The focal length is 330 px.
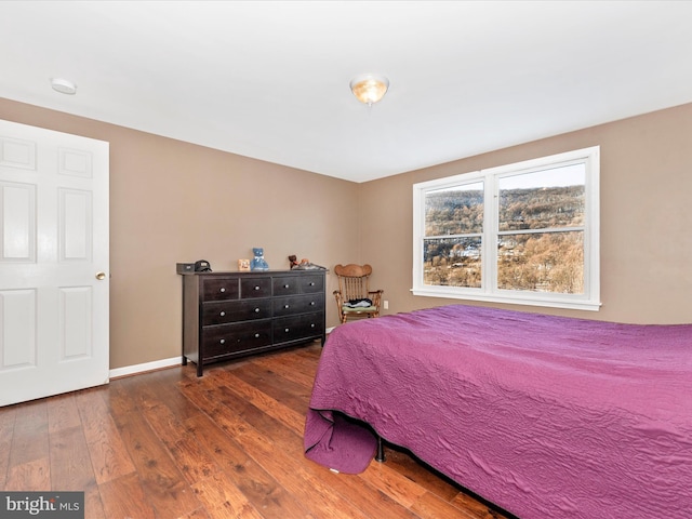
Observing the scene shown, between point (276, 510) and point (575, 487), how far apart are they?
3.82 feet

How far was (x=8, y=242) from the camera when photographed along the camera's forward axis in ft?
7.98

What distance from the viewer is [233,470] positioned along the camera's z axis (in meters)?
1.69

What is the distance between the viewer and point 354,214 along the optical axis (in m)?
5.21

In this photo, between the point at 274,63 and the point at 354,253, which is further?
the point at 354,253

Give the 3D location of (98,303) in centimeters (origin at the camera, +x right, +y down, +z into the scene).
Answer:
(-211, 37, 279)

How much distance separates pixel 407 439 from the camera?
1.51m

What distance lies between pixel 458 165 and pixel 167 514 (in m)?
4.11

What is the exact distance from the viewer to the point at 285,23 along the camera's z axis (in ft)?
5.71

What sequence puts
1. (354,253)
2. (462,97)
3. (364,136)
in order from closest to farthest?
1. (462,97)
2. (364,136)
3. (354,253)

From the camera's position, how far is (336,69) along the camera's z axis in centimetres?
215

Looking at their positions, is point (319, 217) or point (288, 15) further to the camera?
point (319, 217)

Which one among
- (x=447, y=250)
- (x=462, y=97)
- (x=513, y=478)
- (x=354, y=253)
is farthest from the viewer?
(x=354, y=253)

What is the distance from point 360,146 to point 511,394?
3.00 meters

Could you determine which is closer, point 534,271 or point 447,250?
point 534,271

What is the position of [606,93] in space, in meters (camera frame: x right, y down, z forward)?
(1.96, -1.25, 2.46)

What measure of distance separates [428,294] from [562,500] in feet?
10.8

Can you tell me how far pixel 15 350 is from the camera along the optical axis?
2.45 meters

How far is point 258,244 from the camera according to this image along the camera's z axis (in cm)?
405

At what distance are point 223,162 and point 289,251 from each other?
4.42ft

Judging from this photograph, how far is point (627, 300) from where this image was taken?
9.44 feet

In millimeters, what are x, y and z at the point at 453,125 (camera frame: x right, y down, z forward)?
(1008, -1251, 3055)

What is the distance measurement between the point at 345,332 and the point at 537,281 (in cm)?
259
